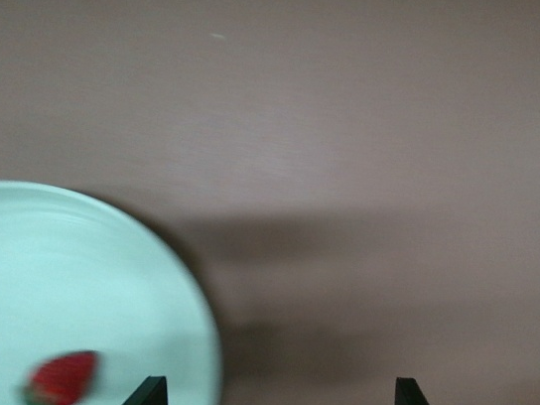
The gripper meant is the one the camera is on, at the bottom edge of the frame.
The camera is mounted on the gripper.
Please find the distance between the round pale mint-green plate near (81, 278) and the gripper's fingertips. Answer: 13.9 centimeters
How far in the gripper's pointing direction does the strawberry near (58, 384) lie beyond the fingertips? Answer: 3.8 centimeters
Relative to the gripper, how far over to the left or right is the strawberry near (58, 384)? Answer: left 12.3 centimeters
